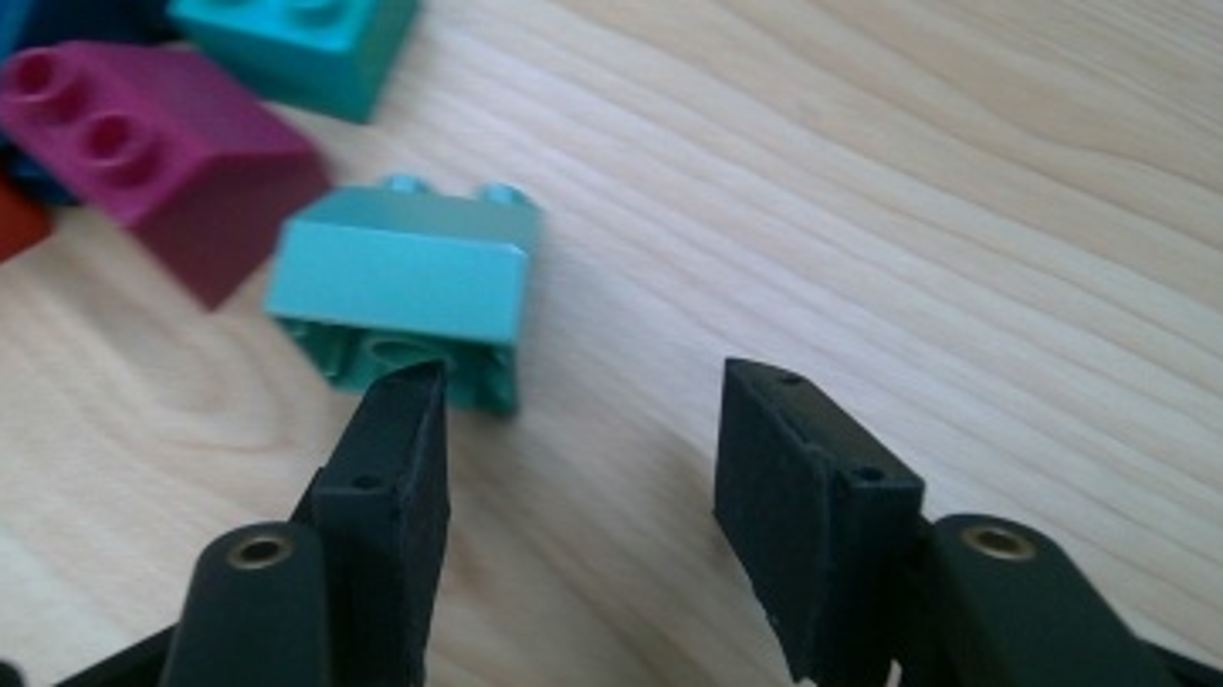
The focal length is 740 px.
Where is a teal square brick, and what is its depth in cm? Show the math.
Position in the image: (401, 258)
Endpoints: (277, 268), (522, 302)
Size in the image = sqrt((522 - 277)**2 + (302 - 268)**2) = 247 px
Actual size ~ 3.2 cm
Depth = focal length * actual size / size in the image = 740 * 3.2 / 247 = 9.6 cm
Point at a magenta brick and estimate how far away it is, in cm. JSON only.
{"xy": [164, 143], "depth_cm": 9.9}
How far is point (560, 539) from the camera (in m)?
0.11
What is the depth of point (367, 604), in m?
0.07
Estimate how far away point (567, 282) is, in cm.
12.4
